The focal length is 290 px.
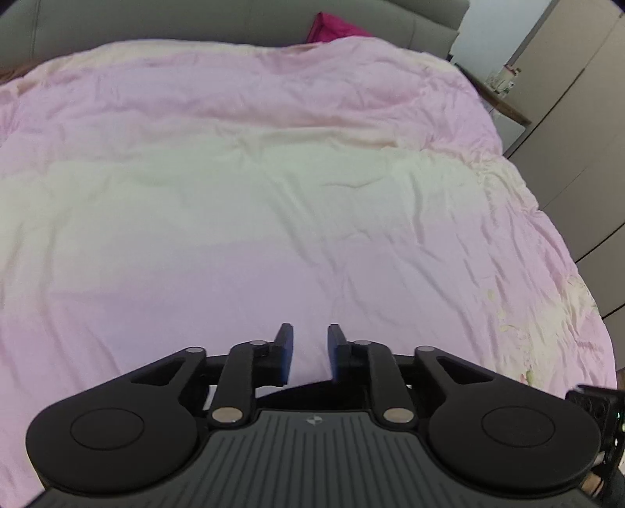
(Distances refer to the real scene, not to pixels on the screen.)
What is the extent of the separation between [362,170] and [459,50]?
123.8 cm

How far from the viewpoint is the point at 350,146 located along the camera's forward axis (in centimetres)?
46.7

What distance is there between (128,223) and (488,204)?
2.270 feet

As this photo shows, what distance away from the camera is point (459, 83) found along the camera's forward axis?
2.565 ft

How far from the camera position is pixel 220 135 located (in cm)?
37.2

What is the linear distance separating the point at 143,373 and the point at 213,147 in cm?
35.2

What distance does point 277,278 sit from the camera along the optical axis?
31.3 centimetres

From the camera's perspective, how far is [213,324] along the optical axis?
10.39 inches

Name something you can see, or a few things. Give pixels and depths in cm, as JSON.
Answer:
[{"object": "grey padded headboard", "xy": [234, 19], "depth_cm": 57.9}, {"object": "magenta cushion", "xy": [336, 27], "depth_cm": 65.6}]

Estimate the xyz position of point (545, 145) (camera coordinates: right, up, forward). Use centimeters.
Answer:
(145.6, 70.2, 124.9)

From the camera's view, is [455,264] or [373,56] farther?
[373,56]

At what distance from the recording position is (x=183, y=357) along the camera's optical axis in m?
0.090

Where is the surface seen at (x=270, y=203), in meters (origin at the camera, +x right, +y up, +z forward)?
(-0.051, 0.070, 0.354)

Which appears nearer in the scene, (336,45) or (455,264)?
(455,264)

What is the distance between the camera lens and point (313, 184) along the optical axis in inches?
15.51

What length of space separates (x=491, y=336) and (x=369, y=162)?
35.3cm

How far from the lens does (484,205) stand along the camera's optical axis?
1.858 feet

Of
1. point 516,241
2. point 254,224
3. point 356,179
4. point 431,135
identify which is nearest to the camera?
point 254,224
